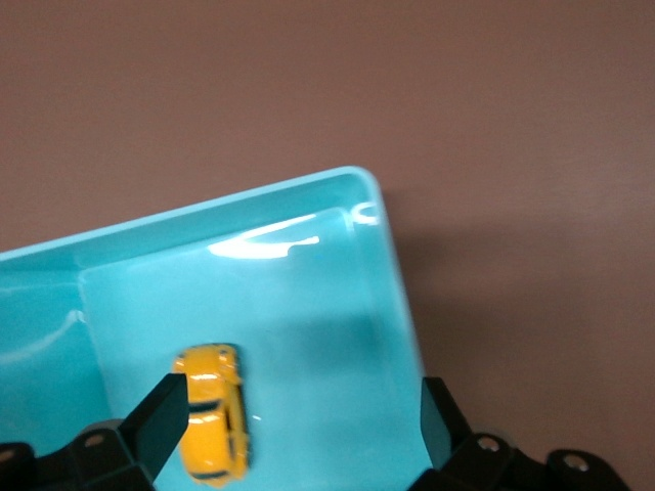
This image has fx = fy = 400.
The camera depth at the yellow beetle car at (213, 425) is 27.5 centimetres.
The depth of the surface at (592, 50) is 31.6 centimetres.
By my estimate, the surface at (516, 90) is 31.5 centimetres from the camera.
The z-distance from the camera to the surface at (70, 308) is 30.0 centimetres.
The yellow beetle car at (213, 425) lies at a distance from the surface at (70, 308) of about 14.3 centimetres.
